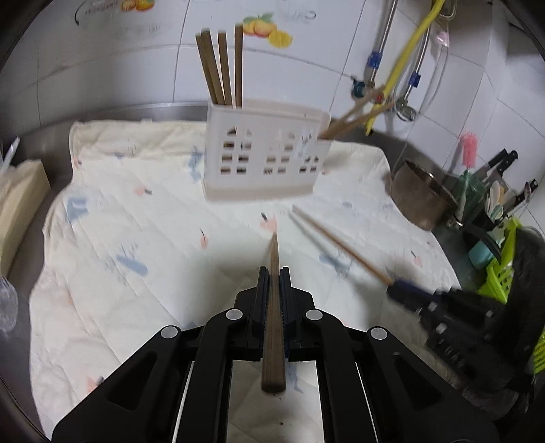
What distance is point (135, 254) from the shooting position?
0.676ft

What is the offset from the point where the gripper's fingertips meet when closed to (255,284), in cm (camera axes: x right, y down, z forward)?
(-2.1, 3.5, 9.2)

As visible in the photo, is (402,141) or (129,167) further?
(402,141)

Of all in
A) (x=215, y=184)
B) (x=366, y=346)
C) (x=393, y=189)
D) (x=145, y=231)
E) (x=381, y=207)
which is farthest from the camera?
(x=393, y=189)

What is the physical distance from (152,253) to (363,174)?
19.26 inches

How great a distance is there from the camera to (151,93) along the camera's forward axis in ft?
0.911

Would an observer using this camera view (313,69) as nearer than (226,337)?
No

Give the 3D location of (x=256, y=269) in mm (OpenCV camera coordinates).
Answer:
(-21, 56, 237)

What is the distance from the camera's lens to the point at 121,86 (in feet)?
0.789

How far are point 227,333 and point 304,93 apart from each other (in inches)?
17.34

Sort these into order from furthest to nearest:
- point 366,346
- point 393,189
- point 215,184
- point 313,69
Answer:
point 393,189, point 313,69, point 215,184, point 366,346

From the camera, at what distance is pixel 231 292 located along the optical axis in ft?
0.685

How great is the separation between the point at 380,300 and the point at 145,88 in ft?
1.650

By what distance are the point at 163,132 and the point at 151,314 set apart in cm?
28.2

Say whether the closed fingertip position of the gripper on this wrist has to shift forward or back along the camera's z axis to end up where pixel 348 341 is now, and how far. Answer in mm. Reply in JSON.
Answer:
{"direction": "back", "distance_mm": 68}

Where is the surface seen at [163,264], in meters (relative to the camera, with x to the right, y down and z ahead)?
(-0.125, 0.050, 0.210)

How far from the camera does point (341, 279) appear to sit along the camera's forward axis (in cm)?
25.1

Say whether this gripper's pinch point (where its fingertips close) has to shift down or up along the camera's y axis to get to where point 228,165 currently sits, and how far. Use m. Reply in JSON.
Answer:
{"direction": "up", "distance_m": 0.108}

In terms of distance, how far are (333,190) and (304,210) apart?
0.357 feet

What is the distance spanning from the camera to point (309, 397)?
0.140 metres

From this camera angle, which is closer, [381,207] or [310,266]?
[310,266]

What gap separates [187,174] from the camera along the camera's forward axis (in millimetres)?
333

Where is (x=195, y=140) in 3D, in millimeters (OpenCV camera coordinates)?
(-140, -141, 332)

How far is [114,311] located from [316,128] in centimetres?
33.6

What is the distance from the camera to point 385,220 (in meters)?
0.373

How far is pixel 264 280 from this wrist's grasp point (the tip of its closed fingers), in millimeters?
26

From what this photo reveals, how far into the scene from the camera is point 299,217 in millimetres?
322
